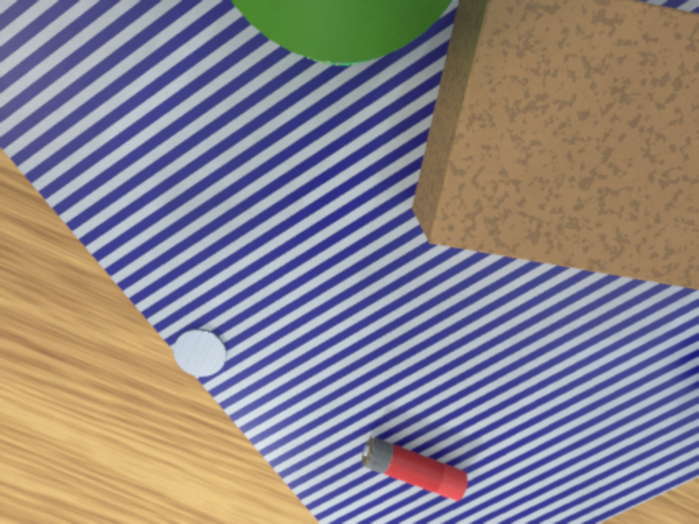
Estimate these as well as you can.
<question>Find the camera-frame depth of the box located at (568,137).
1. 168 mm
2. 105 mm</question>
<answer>1.</answer>
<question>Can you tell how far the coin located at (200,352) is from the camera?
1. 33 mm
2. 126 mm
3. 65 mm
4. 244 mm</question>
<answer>4.</answer>
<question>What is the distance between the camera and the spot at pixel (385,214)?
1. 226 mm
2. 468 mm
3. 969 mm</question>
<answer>1.</answer>
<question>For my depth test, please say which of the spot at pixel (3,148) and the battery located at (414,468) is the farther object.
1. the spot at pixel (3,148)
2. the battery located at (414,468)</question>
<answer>2.</answer>
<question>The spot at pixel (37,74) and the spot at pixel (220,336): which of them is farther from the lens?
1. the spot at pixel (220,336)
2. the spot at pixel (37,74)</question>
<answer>1.</answer>
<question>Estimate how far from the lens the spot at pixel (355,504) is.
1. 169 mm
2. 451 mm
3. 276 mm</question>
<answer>3.</answer>
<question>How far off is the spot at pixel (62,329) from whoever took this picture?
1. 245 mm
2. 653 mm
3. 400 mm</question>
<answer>1.</answer>
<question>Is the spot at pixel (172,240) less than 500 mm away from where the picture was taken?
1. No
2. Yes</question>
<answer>2.</answer>
